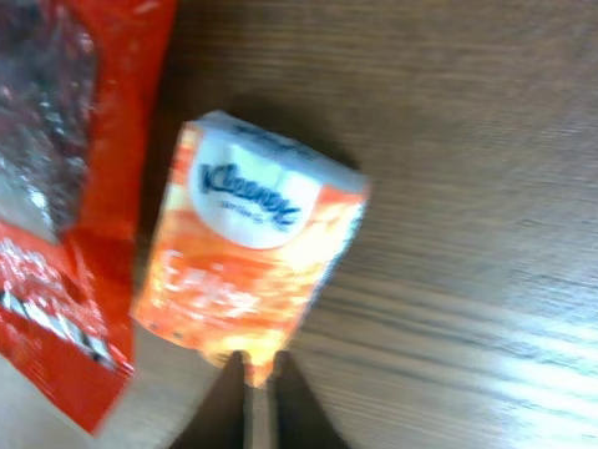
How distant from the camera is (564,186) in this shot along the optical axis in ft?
0.40

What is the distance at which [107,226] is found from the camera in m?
0.13

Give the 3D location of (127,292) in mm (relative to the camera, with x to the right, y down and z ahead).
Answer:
(-62, 25, 141)

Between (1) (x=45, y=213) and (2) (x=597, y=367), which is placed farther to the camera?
(2) (x=597, y=367)

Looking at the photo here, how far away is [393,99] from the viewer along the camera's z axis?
121 millimetres

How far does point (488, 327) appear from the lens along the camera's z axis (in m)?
0.14

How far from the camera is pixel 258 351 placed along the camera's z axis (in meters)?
0.13

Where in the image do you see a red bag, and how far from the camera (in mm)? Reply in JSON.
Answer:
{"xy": [1, 187], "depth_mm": 118}

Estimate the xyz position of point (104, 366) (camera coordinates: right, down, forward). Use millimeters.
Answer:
(-72, 52, 142)

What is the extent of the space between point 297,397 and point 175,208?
0.214ft

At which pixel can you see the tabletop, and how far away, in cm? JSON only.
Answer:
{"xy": [512, 187], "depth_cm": 12.3}

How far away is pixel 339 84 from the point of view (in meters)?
0.12

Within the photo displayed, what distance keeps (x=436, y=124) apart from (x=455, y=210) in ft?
0.09

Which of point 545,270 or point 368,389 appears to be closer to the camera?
point 545,270

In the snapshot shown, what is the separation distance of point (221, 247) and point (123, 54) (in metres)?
0.06

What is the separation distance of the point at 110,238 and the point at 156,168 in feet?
0.10

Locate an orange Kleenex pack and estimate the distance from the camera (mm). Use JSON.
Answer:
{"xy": [252, 237], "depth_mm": 111}

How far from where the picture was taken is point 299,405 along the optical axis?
2.64 inches

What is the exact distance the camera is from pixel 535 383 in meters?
0.14

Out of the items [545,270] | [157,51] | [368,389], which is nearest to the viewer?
[157,51]
